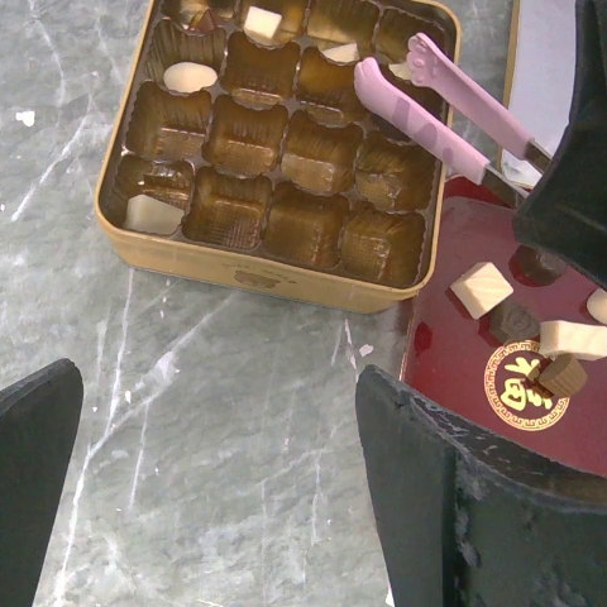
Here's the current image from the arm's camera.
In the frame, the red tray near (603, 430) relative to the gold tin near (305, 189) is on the right.
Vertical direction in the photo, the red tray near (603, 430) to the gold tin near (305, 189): up.
